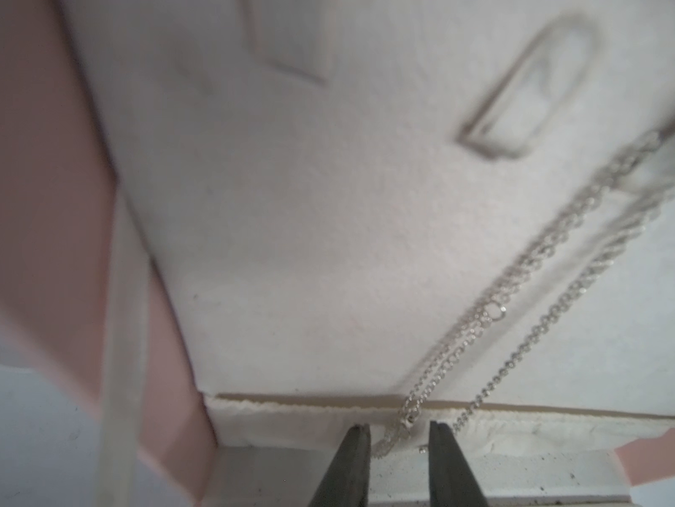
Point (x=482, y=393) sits 9.4 cm from the camera.
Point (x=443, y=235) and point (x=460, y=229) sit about 0.4 cm from each other.
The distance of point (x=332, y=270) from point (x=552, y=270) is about 5.0 cm.
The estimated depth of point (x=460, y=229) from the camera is 5.4 cm.
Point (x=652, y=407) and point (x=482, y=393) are 8.5 cm apart.
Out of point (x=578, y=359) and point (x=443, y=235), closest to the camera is point (x=443, y=235).
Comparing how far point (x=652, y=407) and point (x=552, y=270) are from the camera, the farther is point (x=652, y=407).
